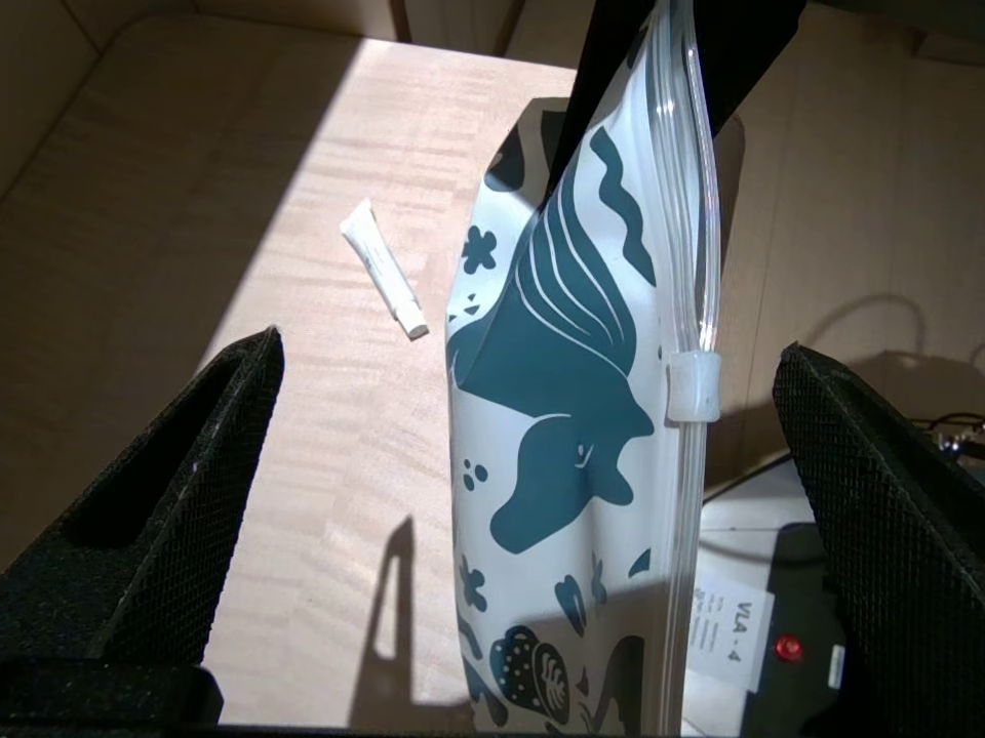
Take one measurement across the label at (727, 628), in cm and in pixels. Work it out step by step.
Real size ≈ 10.2 cm
Edge pixels: (718, 680), (737, 583)
Apparent size = √((737 − 718)² + (680 − 583)²) = 99 px
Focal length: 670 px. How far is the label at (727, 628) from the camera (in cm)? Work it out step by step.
Distance = focal length × real size / apparent size = 670 × 10.2 / 99 = 69.0 cm
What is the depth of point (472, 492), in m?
0.161
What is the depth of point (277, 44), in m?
0.377
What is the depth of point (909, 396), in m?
1.042
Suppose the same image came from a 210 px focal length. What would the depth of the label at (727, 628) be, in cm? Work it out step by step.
Distance = focal length × real size / apparent size = 210 × 10.2 / 99 = 21.6 cm
